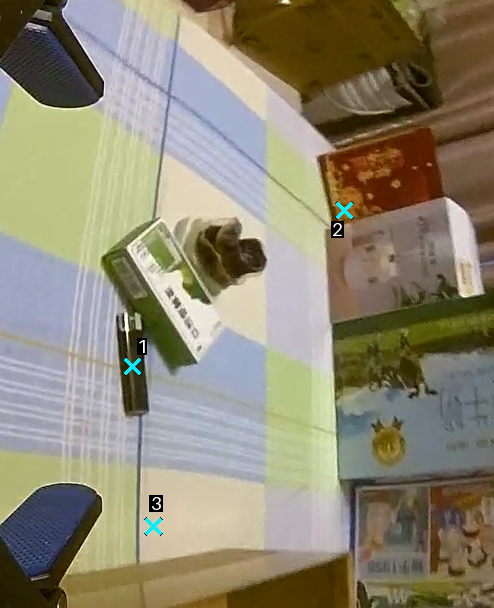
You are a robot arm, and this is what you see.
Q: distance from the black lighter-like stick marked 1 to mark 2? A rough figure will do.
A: 44 cm
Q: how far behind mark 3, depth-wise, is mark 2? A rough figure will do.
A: 35 cm
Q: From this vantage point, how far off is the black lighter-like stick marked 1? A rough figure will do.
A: 45 cm
